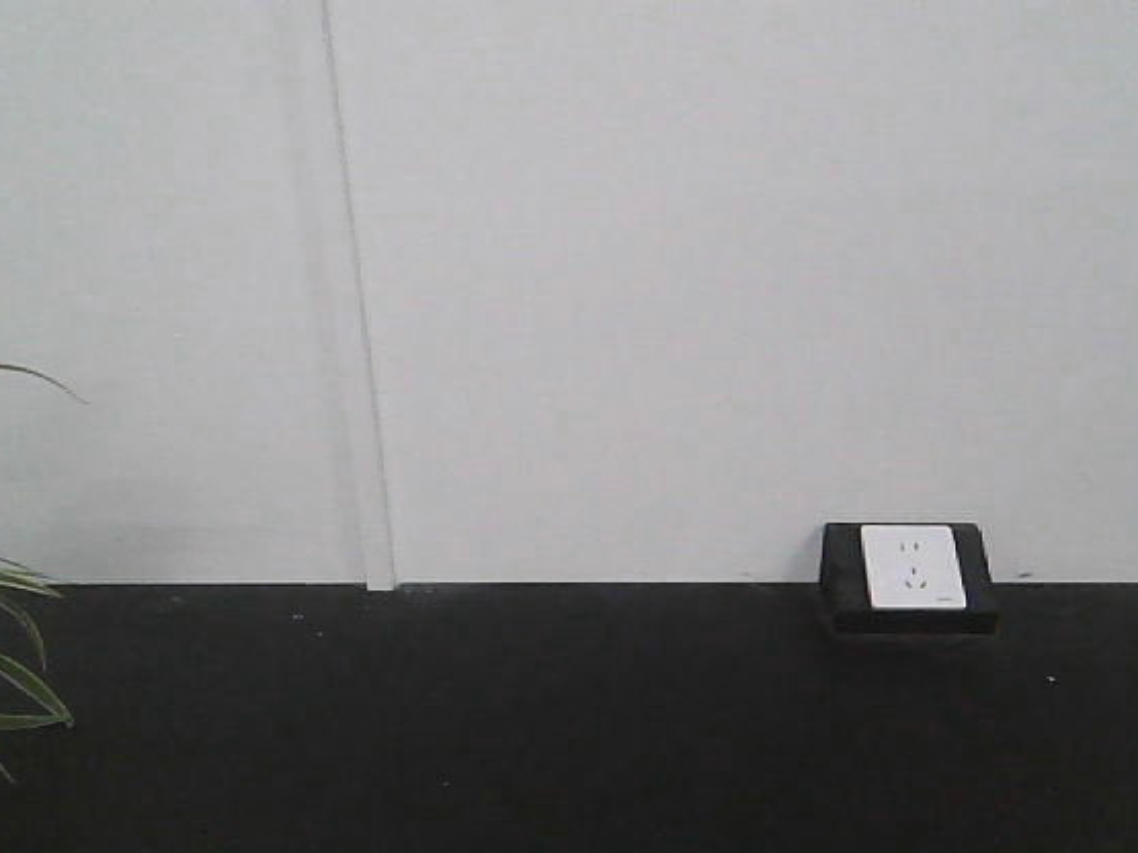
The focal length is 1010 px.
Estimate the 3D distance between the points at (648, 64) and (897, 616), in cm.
52.1
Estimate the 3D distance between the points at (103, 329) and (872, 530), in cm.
72.5
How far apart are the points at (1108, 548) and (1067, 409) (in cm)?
16.0
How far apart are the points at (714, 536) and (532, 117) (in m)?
0.418
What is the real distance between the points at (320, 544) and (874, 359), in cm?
55.8
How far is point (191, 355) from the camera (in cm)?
91.8
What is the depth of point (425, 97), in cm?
81.8
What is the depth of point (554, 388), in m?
0.926
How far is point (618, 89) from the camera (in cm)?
81.5
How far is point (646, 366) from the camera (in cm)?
91.6
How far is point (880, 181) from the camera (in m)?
0.847
